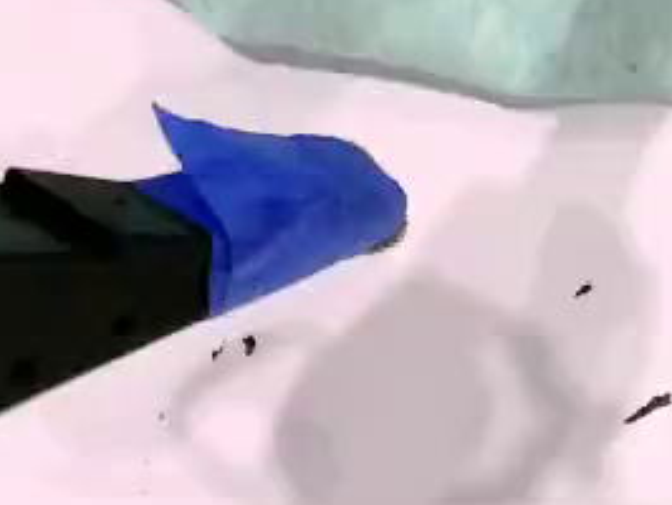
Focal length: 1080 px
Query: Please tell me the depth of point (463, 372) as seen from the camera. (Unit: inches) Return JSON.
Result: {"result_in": 6.0}
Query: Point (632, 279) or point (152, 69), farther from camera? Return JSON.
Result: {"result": "point (152, 69)"}
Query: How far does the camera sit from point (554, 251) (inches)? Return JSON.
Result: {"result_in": 5.6}
